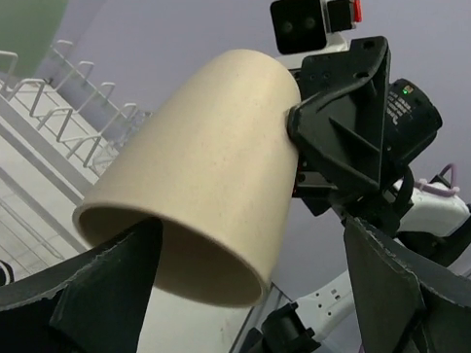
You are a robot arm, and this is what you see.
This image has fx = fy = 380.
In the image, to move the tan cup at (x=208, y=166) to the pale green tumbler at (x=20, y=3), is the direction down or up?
up
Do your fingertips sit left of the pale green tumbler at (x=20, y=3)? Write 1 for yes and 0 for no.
0
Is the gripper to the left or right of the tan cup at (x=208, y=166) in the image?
right
